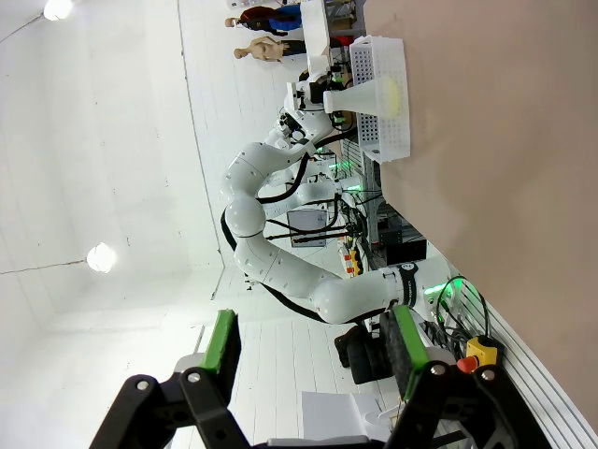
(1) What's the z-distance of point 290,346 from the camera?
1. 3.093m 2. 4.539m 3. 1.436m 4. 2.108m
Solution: 1. 3.093m
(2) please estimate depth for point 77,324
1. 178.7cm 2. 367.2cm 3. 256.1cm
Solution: 2. 367.2cm
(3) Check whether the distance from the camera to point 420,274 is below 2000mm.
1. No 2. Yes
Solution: 2. Yes
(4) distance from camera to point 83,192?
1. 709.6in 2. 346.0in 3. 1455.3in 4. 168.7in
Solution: 4. 168.7in
